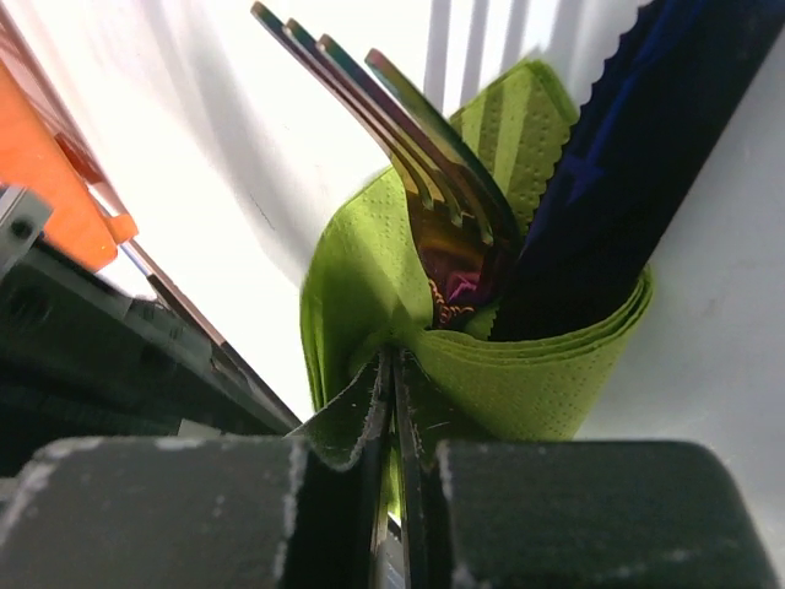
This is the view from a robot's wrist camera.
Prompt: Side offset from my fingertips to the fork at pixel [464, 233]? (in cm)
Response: Right by 1.3 centimetres

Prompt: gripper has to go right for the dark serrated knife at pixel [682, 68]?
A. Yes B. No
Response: A

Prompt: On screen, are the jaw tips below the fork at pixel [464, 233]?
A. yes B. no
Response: A

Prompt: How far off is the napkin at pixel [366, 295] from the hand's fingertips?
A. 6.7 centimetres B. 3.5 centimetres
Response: B

